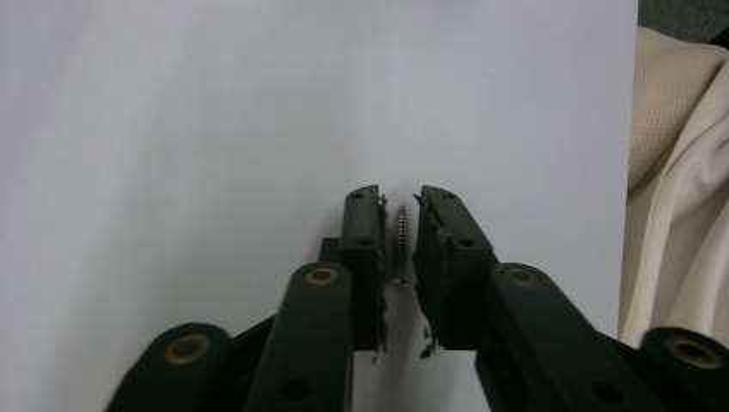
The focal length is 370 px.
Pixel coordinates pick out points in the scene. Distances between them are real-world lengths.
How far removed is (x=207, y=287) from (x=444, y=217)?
70mm

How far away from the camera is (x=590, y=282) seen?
0.114 m

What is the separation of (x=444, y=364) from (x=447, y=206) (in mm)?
48

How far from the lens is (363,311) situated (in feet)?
0.241

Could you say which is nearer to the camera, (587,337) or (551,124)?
(587,337)

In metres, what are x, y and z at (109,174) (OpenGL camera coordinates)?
(-0.078, 0.010, -0.112)

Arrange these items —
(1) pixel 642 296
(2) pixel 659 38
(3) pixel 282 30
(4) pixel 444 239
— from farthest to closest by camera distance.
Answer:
(2) pixel 659 38 > (1) pixel 642 296 > (3) pixel 282 30 > (4) pixel 444 239

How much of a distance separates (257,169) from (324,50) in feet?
0.154

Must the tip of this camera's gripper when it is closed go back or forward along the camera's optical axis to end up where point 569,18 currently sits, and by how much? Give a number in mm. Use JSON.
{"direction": "forward", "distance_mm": 21}

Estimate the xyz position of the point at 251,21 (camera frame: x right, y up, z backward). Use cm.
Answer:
(-3.9, 6.3, -12.7)

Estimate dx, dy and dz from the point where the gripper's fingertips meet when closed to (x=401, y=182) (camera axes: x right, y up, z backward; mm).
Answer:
(2, 15, -4)

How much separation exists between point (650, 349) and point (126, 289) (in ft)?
0.399

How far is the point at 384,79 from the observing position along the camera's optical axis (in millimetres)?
125

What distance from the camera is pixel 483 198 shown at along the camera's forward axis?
0.118 metres

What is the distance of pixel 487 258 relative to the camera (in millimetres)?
72

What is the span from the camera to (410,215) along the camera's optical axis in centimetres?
10.5

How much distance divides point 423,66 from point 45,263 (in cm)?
13.0

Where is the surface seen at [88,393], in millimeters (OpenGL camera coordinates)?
(-74, -50, -99)

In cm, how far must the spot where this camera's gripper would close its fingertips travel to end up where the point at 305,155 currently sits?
3.7

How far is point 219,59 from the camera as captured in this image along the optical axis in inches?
4.85

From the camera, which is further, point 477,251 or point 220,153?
point 220,153

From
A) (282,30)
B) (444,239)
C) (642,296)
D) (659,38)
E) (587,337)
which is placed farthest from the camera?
(659,38)

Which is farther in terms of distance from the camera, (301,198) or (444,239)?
(301,198)

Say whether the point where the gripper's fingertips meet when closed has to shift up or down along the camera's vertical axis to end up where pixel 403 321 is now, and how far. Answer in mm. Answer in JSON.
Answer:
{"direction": "down", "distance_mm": 26}

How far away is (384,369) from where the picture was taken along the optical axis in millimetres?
105

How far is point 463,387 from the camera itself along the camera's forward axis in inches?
4.14

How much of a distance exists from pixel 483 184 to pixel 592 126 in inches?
1.75
